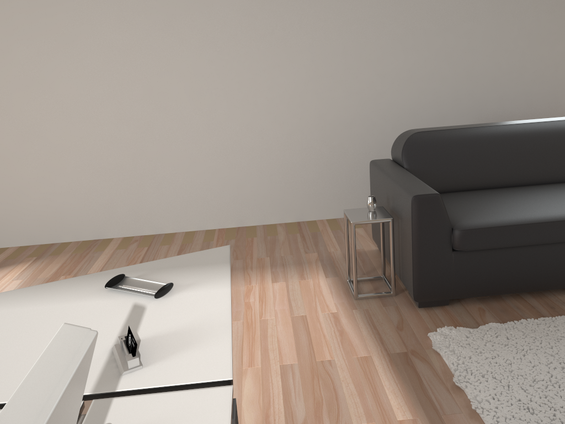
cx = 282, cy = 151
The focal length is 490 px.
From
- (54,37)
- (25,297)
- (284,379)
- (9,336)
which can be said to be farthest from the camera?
(54,37)

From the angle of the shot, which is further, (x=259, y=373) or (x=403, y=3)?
(x=403, y=3)

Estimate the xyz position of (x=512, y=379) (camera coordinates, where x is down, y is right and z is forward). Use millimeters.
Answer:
(928, 942, 1985)

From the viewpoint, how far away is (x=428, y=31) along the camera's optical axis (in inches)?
155

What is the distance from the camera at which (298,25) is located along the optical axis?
3.85 metres

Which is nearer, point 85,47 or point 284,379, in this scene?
point 284,379

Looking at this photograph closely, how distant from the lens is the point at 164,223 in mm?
4088

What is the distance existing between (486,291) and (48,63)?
11.4 feet

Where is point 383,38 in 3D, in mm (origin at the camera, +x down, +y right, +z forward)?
(-916, 812, 3918)

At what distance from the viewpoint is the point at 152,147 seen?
13.0 feet

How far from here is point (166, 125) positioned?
12.9 feet

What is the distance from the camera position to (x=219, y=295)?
4.82 ft

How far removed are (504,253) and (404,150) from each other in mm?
870

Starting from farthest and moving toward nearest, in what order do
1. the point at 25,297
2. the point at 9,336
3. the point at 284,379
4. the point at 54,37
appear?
the point at 54,37 > the point at 284,379 > the point at 25,297 > the point at 9,336

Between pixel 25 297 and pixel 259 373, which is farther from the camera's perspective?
pixel 259 373

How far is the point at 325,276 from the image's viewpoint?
3.09m

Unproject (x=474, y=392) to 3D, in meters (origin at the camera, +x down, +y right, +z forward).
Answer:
(0.96, 0.77, 1.93)

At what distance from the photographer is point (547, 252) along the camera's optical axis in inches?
102

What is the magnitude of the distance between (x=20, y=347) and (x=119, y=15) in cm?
300

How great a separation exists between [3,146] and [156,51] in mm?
1454

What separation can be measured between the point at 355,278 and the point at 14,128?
2922 millimetres

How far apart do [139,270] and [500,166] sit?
2.38 m

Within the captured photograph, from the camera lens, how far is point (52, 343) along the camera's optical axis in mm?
478
